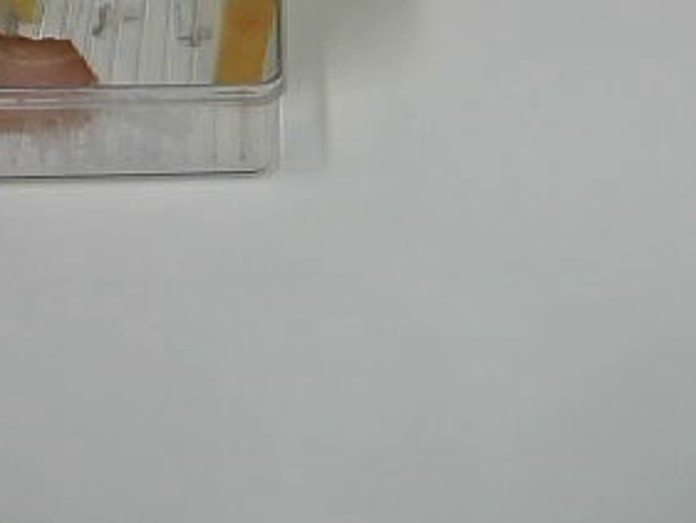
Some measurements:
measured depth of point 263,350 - 42.3 cm.
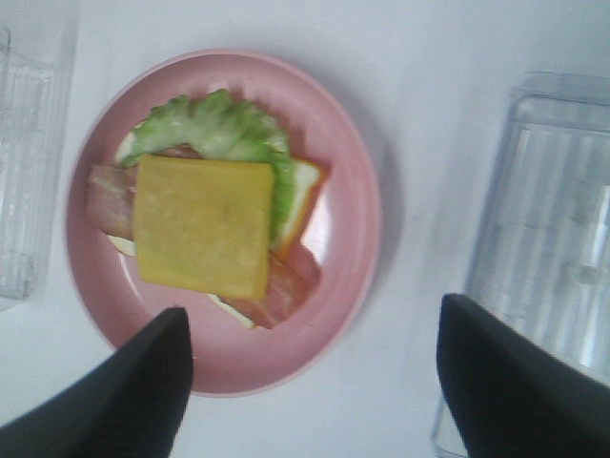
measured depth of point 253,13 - 30.5 cm.
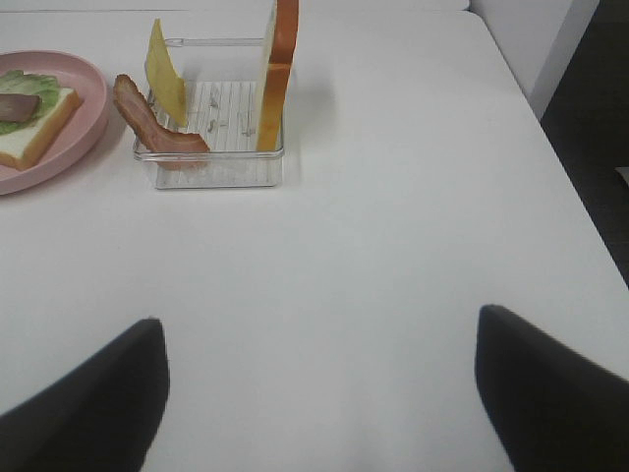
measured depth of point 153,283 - 40.3 cm.
